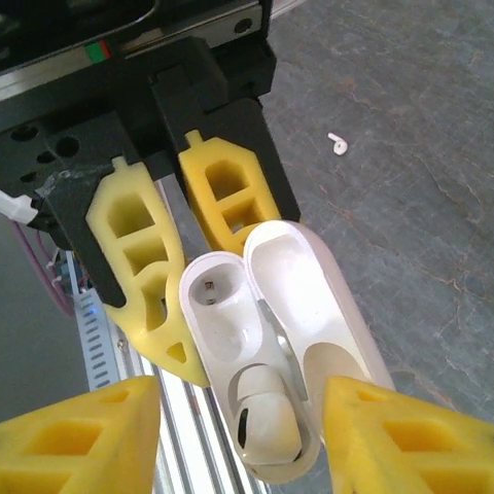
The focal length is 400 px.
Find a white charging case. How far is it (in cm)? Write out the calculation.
Position in the image: (277, 308)
Edges: (211, 383), (359, 312)
Size in pixels = √((359 − 211)² + (383 − 312)²) = 164 px
True size ≈ 4.1 cm
Distance = focal length × true size / size in pixels = 400 × 4.1 / 164 = 10.0 cm
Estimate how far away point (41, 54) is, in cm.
10.1
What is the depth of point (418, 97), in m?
0.464
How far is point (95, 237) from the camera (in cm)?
10.4
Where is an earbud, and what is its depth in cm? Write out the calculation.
Position in the image: (266, 427)
Edges: (235, 421), (293, 410)
Size in pixels = √((293 − 235)² + (421 − 410)²) = 59 px
True size ≈ 1.4 cm
Distance = focal length × true size / size in pixels = 400 × 1.4 / 59 = 9.5 cm
